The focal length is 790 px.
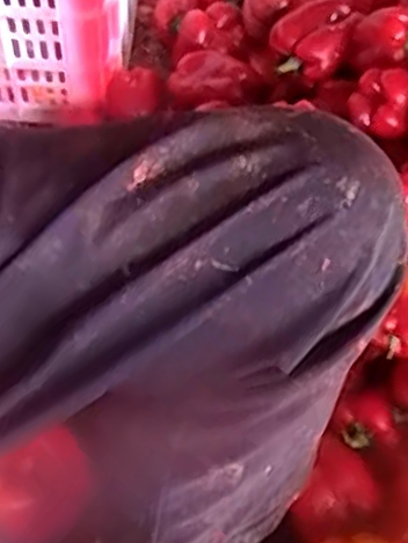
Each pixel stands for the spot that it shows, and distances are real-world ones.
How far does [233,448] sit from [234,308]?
10.0 cm

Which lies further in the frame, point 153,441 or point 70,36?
point 70,36

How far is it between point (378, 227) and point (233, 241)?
0.07 metres

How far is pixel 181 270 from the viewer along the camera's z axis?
1.231ft

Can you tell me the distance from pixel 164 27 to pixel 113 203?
68.1 centimetres

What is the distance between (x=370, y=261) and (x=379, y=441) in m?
0.35

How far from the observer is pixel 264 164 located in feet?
1.22

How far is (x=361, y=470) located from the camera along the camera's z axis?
0.68 metres

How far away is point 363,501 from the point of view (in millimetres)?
669

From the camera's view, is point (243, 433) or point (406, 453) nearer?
point (243, 433)

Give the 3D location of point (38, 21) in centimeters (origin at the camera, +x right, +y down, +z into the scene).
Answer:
(-17.7, -26.9, 81.6)

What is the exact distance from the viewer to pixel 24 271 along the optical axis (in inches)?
14.99

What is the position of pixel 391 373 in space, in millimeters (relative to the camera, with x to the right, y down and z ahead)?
(163, 88, 729)

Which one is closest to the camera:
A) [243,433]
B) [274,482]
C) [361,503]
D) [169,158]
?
[169,158]

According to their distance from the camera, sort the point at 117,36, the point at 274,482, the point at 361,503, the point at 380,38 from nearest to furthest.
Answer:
the point at 274,482
the point at 361,503
the point at 380,38
the point at 117,36

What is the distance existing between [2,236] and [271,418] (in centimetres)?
16.8

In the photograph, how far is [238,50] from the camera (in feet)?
2.98

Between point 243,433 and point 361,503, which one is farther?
point 361,503

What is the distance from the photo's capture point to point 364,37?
80.2cm

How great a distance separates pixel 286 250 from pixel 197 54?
0.57m

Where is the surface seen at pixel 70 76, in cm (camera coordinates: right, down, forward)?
(-15.4, -22.5, 88.8)

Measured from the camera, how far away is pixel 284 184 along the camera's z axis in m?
0.36

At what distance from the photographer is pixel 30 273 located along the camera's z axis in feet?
1.25
